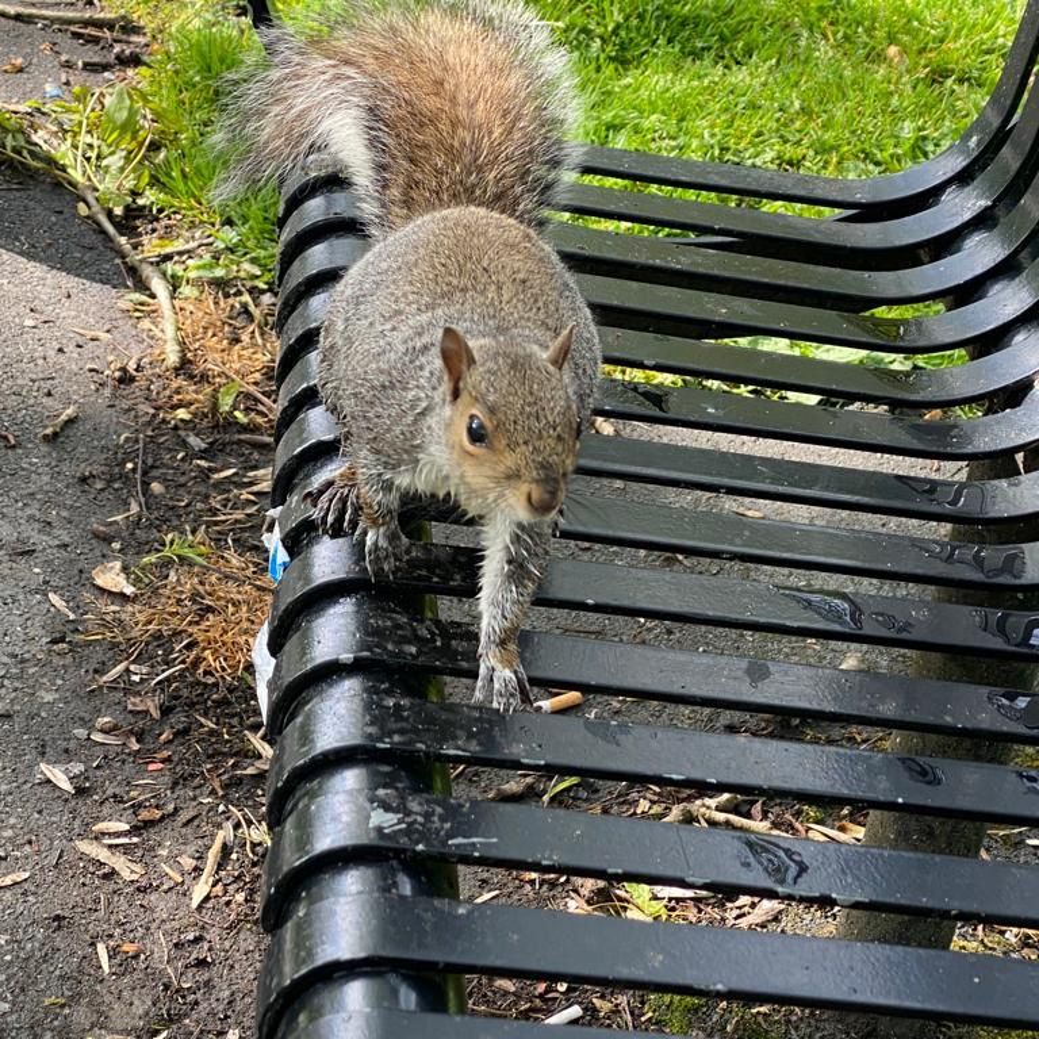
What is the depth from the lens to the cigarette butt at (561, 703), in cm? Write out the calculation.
Opposite edges: (534, 709), (583, 697)
Real size parallel to the image plane: about 2.4 cm
Apparent size = sqrt((583 - 534)^2 + (709 - 697)^2) = 50 px
Focal length: about 1410 px
Depth = focal length * real size / apparent size = 1410 * 2.4 / 50 = 67.7 cm
